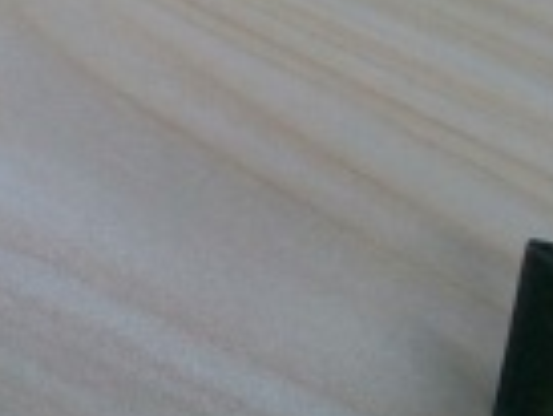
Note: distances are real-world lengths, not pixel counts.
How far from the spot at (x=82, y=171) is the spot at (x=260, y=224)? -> About 25 mm
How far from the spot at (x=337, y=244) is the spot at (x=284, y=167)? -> About 13 mm
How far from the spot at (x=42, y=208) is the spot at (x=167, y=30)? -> About 35 mm
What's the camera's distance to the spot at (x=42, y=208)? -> About 113 mm
